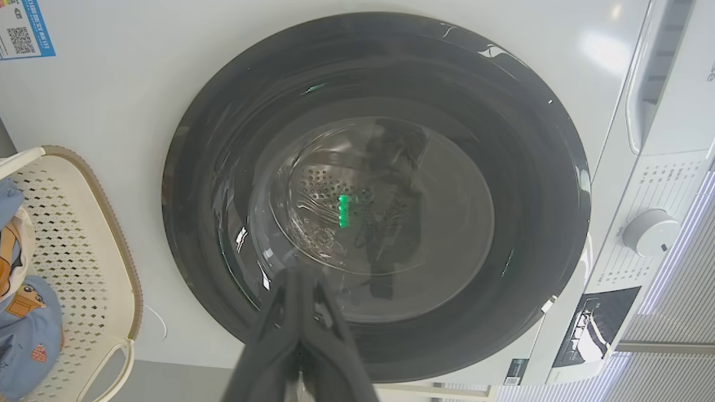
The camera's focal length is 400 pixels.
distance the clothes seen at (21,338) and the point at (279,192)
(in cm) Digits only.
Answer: 34.4
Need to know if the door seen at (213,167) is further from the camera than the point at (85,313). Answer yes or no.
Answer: No
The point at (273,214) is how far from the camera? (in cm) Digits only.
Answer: 52.5
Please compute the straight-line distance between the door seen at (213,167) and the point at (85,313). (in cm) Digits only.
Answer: 30.3
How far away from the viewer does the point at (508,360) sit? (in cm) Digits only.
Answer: 59.7
